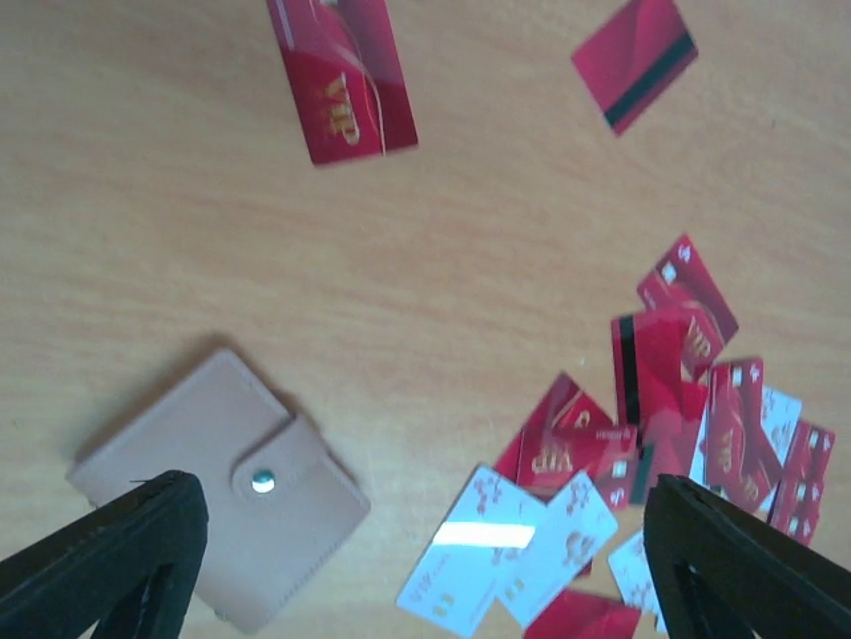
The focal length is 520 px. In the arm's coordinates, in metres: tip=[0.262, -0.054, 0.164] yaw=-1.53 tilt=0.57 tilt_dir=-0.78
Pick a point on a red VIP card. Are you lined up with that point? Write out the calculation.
Red VIP card: pixel (630, 60)
Spot straight below the gripper: (281, 364)
Gap right in the image ≈ 0.196 m
Gap up in the image ≈ 0.165 m
Image right, in the arm's axes = (cos(yaw), sin(yaw)) = (cos(-1.53), sin(-1.53)) = (0.041, -0.999)
Image up, in the arm's axes = (-sin(yaw), cos(yaw)) = (0.999, 0.041)
Move = gap right · image right + gap up · image up = 0.196 · (0.041, -0.999) + 0.165 · (0.999, 0.041) = (0.173, -0.189) m
Goal = tip + move = (0.262, -0.054) + (0.173, -0.189) = (0.435, -0.243) m
Length of the move = √(0.173² + (-0.189)²) = 0.256 m
Lined up (within 0.02 m)? 0.256 ≥ 0.02, so no
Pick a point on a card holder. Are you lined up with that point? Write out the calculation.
Card holder: pixel (285, 506)
Spot straight below the gripper: (281, 364)
Gap right in the image ≈ -0.001 m
Gap up in the image ≈ -0.060 m
Image right, in the arm's axes = (cos(yaw), sin(yaw)) = (cos(-1.53), sin(-1.53)) = (0.041, -0.999)
Image up, in the arm's axes = (-sin(yaw), cos(yaw)) = (0.999, 0.041)
Move = gap right · image right + gap up · image up = -0.001 · (0.041, -0.999) + (-0.060) · (0.999, 0.041) = (-0.060, -0.001) m
Goal = tip + move = (0.262, -0.054) + (-0.060, -0.001) = (0.202, -0.055) m
Length of the move = √((-0.060)² + (-0.001)²) = 0.060 m
Lined up (within 0.02 m)? 0.060 ≥ 0.02, so no
